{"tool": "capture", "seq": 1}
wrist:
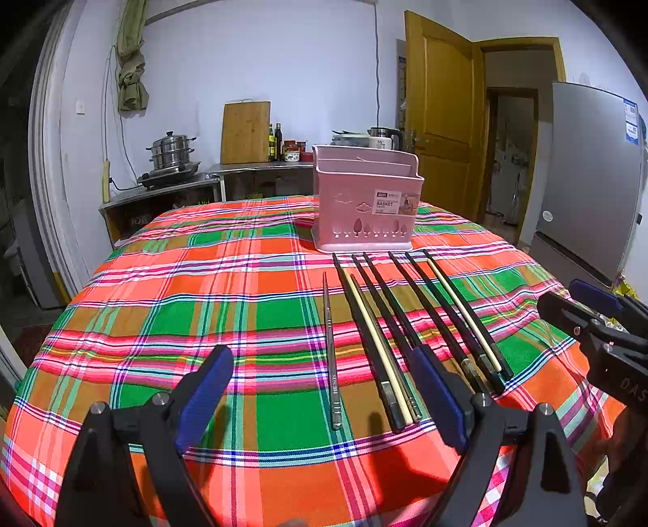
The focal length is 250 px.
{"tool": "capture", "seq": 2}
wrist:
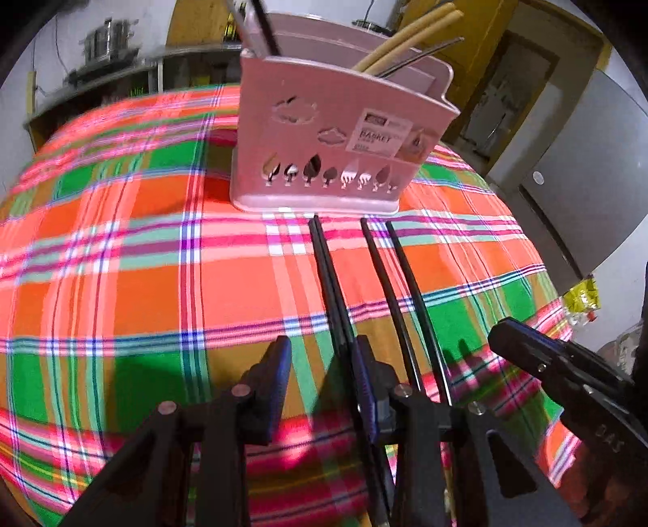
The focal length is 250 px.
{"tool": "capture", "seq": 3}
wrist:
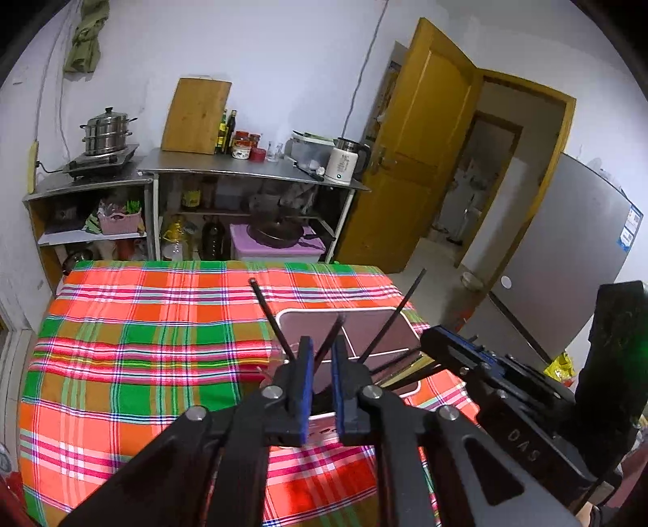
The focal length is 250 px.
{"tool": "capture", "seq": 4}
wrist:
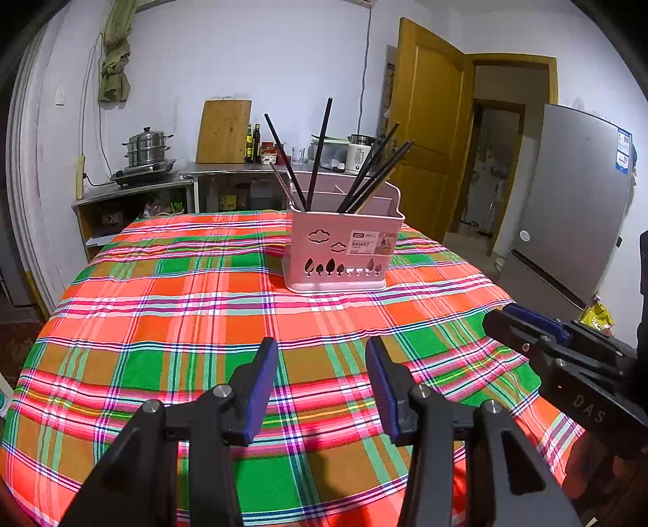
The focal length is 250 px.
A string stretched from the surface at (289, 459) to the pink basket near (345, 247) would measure 0.236m.
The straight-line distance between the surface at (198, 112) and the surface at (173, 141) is 0.248m.
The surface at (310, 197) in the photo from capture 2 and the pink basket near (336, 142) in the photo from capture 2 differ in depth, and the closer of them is the pink basket near (336, 142) in the photo from capture 2.
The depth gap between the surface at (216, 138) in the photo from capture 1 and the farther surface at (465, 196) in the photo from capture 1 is 0.347m.
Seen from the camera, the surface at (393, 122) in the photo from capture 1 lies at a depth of 1.589m.
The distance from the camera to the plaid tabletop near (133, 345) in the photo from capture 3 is 0.263m.
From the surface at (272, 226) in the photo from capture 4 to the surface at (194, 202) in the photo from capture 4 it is 0.819m.
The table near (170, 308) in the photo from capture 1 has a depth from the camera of 0.218m.
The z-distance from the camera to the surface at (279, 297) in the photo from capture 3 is 0.445m.
